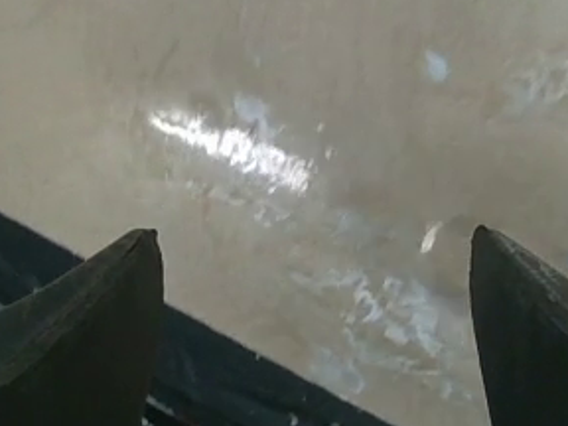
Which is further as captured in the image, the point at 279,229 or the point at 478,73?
the point at 279,229

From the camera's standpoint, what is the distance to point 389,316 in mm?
243

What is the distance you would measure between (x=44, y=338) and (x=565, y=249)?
169 millimetres

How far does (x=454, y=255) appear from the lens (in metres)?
0.233

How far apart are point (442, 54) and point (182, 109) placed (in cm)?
8.6

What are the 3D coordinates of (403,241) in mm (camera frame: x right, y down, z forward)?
(37, 9, 238)

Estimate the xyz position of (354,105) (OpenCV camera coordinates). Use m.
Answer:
(0.022, -0.033, 0.236)

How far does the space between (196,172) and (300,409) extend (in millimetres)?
87

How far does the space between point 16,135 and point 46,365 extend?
20.4cm

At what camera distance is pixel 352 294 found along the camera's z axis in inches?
9.67

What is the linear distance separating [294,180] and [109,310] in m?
0.136

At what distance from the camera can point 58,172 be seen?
0.274 metres

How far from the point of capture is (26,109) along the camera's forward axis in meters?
0.274

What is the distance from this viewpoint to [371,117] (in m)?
0.235

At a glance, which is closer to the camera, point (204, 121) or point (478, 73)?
point (478, 73)

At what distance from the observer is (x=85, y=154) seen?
269mm

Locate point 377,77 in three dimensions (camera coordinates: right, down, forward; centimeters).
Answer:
(2.8, -4.1, 23.3)

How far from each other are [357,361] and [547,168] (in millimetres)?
84

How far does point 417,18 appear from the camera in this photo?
0.742ft

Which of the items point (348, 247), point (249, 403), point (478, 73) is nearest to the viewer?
point (478, 73)

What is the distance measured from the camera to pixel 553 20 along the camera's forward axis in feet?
0.702

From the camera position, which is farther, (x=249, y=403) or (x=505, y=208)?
(x=249, y=403)

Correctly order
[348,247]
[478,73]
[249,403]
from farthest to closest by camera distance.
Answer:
1. [249,403]
2. [348,247]
3. [478,73]
